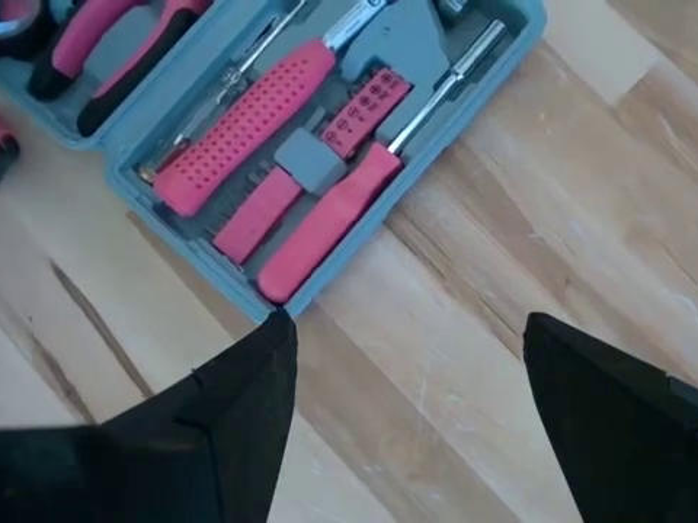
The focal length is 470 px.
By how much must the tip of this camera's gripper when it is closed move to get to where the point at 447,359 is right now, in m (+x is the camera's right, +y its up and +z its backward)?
(0.031, -0.030, -0.123)

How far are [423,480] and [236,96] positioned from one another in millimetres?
212

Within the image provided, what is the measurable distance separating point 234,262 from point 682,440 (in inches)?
7.89

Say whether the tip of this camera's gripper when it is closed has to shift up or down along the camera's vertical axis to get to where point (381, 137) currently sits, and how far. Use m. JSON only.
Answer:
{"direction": "up", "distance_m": 0.078}

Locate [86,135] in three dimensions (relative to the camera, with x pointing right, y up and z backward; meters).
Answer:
(-0.133, 0.064, -0.247)

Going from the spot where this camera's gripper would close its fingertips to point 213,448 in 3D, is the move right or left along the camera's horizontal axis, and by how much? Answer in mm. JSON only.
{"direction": "left", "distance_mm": 34}

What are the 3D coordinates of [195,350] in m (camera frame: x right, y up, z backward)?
(-0.078, -0.046, -0.245)

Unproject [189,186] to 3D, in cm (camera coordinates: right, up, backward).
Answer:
(-7.4, 3.5, -22.5)

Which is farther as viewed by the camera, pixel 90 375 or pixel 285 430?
pixel 90 375

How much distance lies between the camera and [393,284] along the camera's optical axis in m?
0.24

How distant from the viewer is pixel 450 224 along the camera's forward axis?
23.8 centimetres

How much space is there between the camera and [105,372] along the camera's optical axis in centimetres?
24.9

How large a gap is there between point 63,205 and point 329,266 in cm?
15.3

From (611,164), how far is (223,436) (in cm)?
23.8

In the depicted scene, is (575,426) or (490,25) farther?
(490,25)

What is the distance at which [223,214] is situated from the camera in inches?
9.48

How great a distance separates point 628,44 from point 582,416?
0.774ft

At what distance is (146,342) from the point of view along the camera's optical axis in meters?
0.25

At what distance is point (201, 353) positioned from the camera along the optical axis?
0.803 ft

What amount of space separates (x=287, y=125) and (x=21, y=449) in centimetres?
22.4

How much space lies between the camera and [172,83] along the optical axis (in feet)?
0.78

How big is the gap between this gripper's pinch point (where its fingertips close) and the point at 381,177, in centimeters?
12.5

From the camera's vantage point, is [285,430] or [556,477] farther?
[556,477]

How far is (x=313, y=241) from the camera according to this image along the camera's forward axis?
0.731ft

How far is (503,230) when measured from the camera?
0.770 ft
